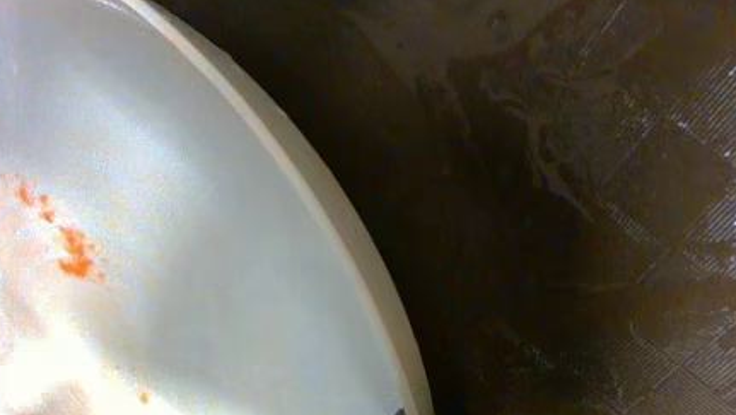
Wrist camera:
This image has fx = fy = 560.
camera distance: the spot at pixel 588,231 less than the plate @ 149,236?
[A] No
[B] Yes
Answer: [B] Yes
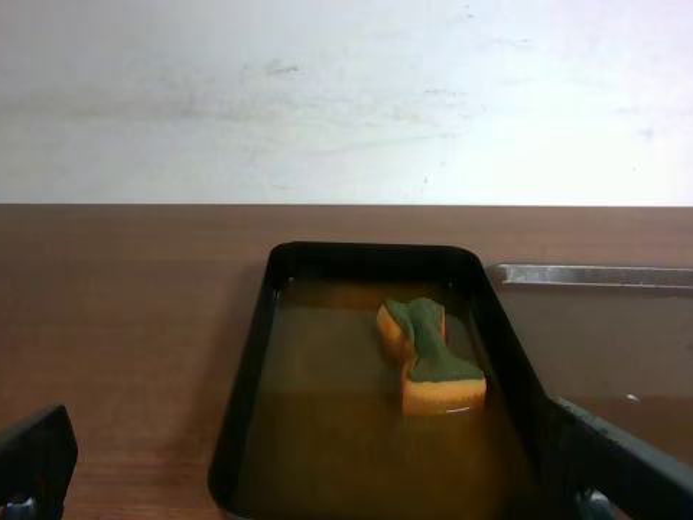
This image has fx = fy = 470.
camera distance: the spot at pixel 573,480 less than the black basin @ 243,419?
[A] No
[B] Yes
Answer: [B] Yes
